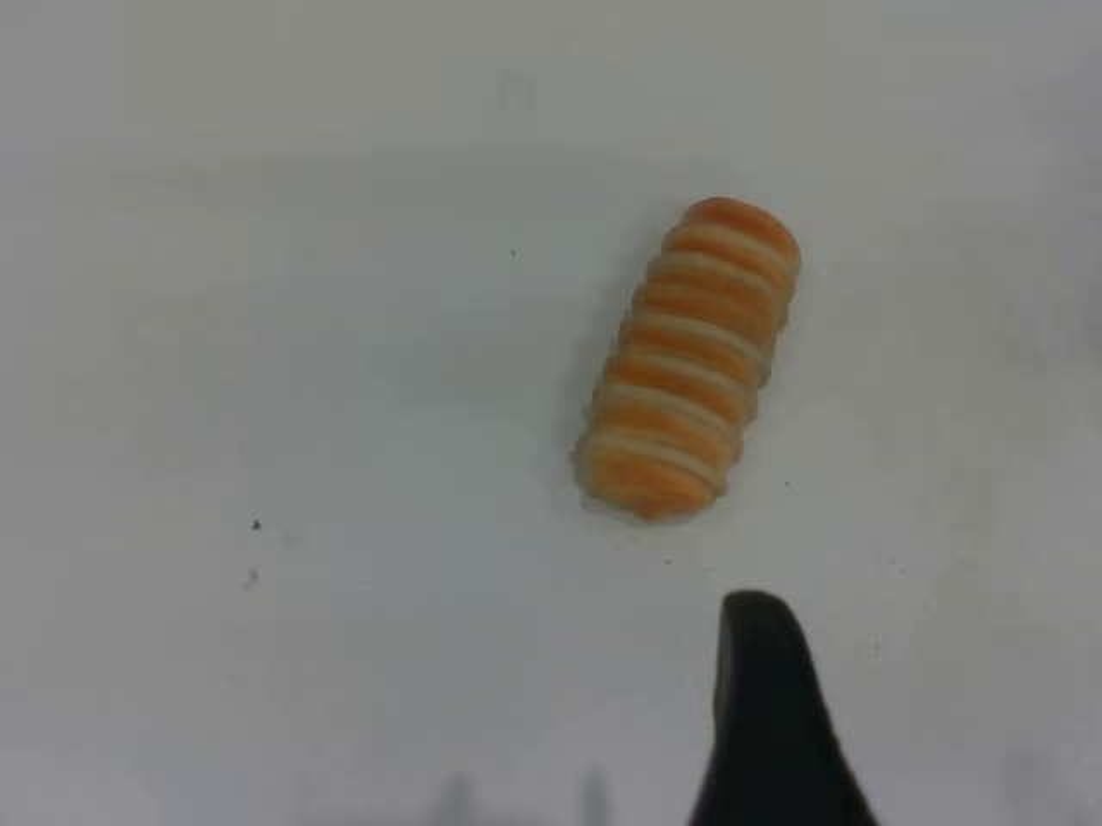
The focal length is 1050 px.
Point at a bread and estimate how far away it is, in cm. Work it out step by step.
Location: (689, 357)
Edge pixels: (633, 515), (747, 203)
Apparent size = √((747 - 633)² + (515 - 203)²) = 332 px
Physical size ≈ 13.0 cm
Depth = focal length × physical size / apparent size = 1050 × 13.0 / 332 = 41.1 cm
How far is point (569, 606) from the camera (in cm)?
39.0
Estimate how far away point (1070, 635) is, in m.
0.394
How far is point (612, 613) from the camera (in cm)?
39.0
